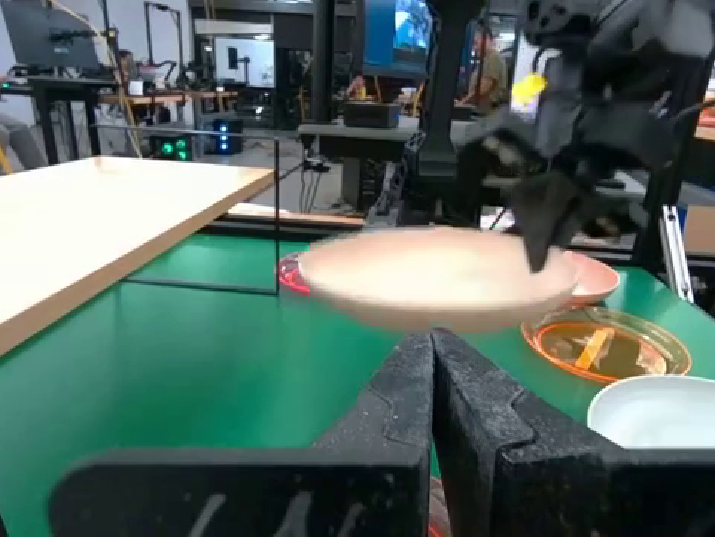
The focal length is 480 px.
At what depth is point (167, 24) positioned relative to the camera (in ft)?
14.27

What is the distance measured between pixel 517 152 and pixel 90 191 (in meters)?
0.35

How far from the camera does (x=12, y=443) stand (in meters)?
0.34

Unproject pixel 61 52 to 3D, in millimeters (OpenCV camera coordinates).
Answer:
(-2169, -1583, 3658)

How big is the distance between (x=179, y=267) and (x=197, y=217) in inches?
12.76

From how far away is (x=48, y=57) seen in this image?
3.64 m

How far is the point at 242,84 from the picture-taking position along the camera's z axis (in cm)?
442.1

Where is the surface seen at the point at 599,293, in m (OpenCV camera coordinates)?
(0.294, 0.030, 0.568)

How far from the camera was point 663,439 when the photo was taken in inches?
13.59

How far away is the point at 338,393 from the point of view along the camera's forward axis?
39.8 centimetres

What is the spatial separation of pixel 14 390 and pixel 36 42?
164.48 inches

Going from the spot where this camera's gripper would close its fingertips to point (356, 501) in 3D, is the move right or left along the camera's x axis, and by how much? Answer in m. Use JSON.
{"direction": "left", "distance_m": 0.017}

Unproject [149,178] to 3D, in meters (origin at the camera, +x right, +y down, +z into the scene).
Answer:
(-0.194, -0.085, 0.464)

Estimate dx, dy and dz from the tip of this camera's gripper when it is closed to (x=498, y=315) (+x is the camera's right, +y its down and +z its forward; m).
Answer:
(0.072, 0.009, 0.188)

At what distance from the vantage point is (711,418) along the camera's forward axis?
0.36 meters

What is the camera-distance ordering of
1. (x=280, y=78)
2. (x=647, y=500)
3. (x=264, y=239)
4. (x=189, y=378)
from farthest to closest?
(x=280, y=78)
(x=264, y=239)
(x=189, y=378)
(x=647, y=500)

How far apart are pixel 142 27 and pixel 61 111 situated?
122.6 cm

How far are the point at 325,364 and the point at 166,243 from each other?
0.19m

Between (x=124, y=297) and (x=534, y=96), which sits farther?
(x=124, y=297)

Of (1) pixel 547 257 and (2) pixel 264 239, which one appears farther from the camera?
(2) pixel 264 239

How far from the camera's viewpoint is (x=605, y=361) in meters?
0.45

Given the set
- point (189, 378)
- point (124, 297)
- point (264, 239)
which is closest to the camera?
point (189, 378)

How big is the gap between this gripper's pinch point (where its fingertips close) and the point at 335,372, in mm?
327

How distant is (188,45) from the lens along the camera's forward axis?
4.37 meters

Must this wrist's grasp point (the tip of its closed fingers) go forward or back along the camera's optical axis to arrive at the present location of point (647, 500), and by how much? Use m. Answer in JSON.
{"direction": "back", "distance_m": 0.074}

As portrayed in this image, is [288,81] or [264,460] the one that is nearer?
[264,460]

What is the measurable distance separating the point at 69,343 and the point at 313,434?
26.3 centimetres
